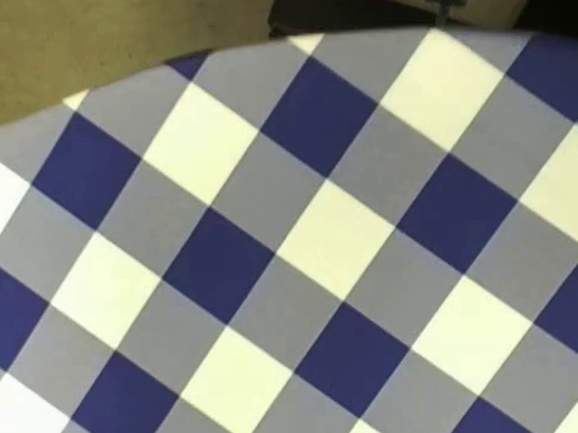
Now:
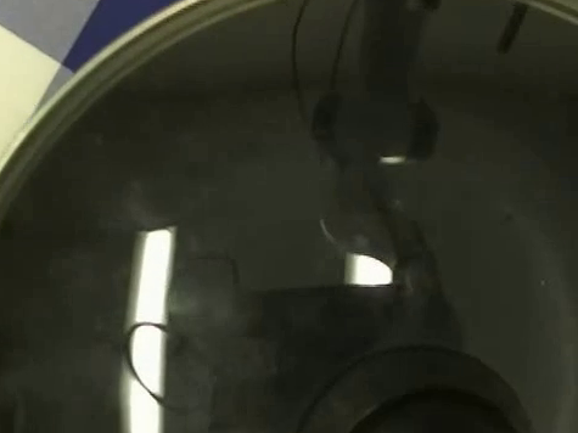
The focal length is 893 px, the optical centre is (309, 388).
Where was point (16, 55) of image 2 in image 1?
out of view
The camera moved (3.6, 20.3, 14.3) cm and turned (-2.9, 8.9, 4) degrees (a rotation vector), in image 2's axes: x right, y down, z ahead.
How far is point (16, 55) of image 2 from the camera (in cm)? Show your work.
Same point in image 1: out of view, so can't triangulate
Depth ≈ 31.8 cm
